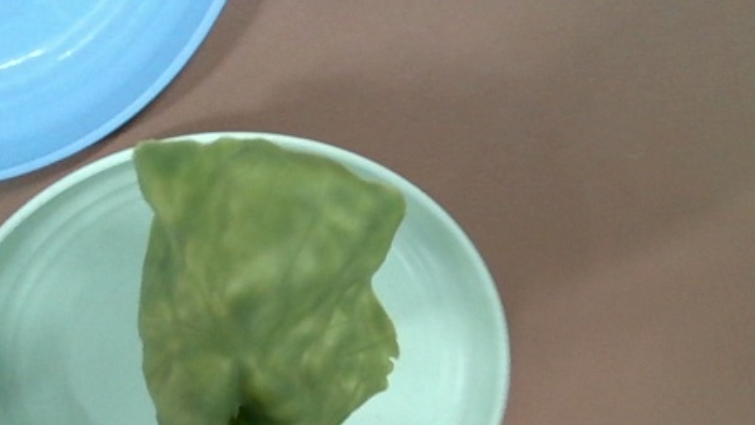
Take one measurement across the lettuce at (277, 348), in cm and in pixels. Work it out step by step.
Actual size ≈ 5.3 cm
Edge pixels: (145, 352), (398, 345)
Size in the image = √((398 − 145)² + (352 − 345)²) = 253 px
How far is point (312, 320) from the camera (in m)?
0.12
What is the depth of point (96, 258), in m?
0.21
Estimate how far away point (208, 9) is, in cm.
17.3
